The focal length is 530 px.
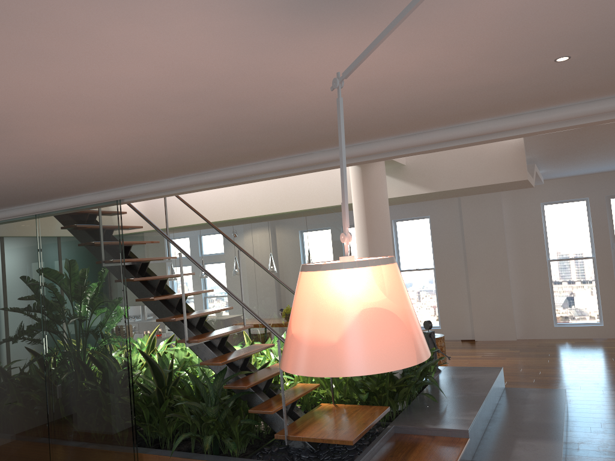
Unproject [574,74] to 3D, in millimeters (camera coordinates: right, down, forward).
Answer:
(1052, -614, 2098)

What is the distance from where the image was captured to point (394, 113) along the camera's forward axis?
96.2 inches

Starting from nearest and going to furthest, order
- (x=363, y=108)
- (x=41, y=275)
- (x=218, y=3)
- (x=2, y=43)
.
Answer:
(x=218, y=3)
(x=2, y=43)
(x=363, y=108)
(x=41, y=275)

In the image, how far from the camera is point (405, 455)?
12.0 ft

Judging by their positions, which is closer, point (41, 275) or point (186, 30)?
point (186, 30)

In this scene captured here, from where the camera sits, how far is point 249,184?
6237 mm

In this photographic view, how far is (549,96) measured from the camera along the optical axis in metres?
2.39

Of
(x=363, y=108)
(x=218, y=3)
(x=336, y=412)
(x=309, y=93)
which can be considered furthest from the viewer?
(x=336, y=412)

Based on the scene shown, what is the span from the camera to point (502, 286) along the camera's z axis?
9.34 m

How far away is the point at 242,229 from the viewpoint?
6.45m

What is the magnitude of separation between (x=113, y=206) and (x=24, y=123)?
1959 mm

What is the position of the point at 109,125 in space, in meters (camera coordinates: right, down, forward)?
(-0.84, -0.44, 2.24)

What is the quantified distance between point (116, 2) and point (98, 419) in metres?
3.65

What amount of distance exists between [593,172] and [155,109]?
8.33 metres

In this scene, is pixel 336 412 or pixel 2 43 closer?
pixel 2 43

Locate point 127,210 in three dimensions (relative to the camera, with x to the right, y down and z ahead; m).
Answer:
(-2.41, -0.26, 7.10)

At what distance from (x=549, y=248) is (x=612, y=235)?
0.98m

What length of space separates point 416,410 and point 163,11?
3.99 m

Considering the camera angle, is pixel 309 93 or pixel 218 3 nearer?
pixel 218 3

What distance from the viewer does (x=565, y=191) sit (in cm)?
902

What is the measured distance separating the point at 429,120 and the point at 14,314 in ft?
12.6

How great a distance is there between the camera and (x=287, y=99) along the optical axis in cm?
209

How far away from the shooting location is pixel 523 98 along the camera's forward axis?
2387 mm
